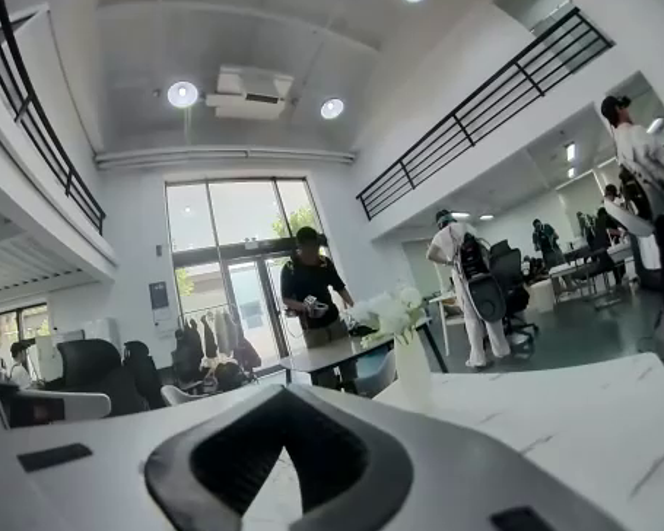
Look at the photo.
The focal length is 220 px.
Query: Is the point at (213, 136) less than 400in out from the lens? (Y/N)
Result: Y
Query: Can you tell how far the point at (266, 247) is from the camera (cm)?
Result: 464.4cm.
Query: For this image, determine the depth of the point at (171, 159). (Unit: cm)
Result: 352.3cm from the camera.
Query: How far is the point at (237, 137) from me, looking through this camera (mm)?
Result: Roughly 4505mm.
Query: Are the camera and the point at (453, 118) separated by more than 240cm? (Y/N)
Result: Y
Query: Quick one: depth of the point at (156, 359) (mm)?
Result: Roughly 2645mm from the viewpoint.
